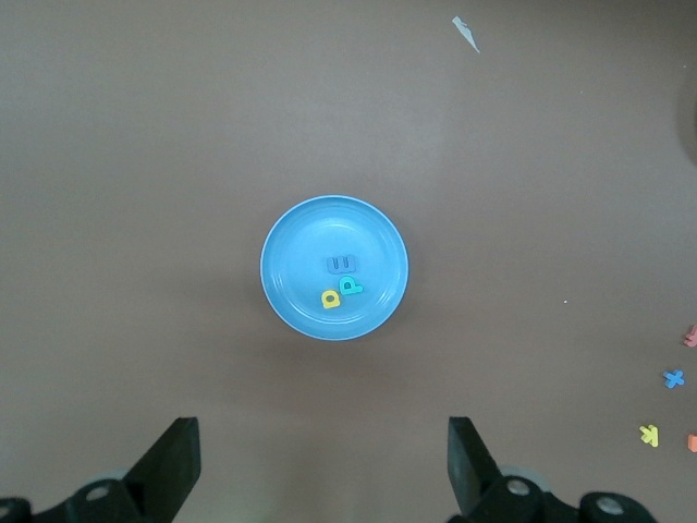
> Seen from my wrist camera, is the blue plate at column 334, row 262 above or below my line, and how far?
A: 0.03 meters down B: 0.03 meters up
B
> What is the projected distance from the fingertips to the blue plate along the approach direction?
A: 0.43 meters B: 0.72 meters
A
